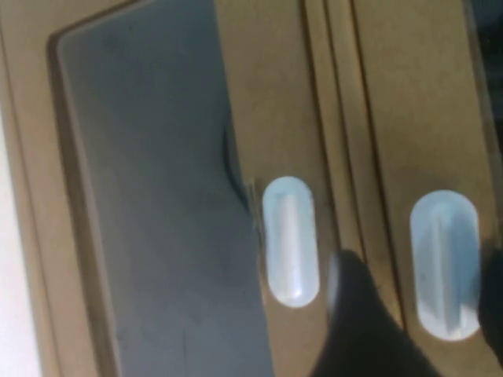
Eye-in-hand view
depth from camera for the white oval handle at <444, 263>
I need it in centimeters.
Estimated at 10.9 cm.
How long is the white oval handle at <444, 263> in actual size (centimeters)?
Estimated 3.5 cm.
